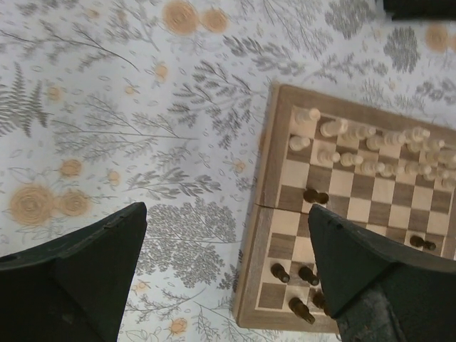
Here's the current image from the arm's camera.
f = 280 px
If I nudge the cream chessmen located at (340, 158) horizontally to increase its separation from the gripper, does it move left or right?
Right.
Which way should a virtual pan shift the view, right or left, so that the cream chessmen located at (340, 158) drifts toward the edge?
Left.
